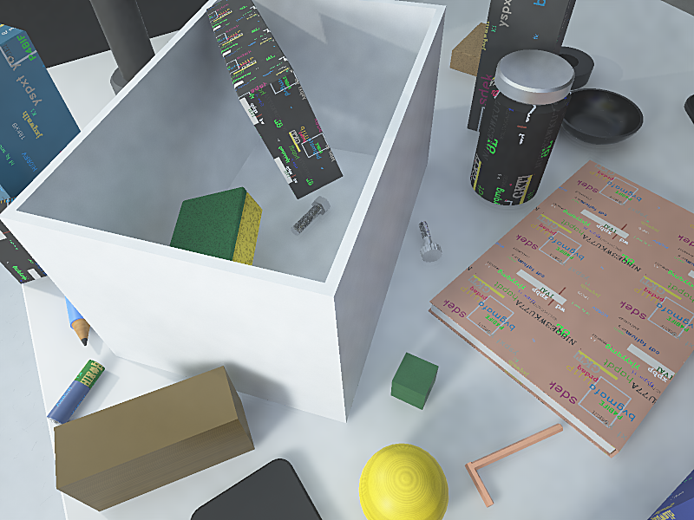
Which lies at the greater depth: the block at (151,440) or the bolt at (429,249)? the bolt
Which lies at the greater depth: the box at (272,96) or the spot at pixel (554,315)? the spot at pixel (554,315)
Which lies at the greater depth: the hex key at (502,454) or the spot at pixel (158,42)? the spot at pixel (158,42)
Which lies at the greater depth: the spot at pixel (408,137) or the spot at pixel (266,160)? the spot at pixel (266,160)
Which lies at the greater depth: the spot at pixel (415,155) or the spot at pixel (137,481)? the spot at pixel (415,155)
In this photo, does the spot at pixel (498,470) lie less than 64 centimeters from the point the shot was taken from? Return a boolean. true
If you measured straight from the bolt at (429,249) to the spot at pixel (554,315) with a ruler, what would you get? around 11.7 centimeters
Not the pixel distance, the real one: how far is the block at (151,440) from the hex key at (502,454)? around 23.6 centimeters
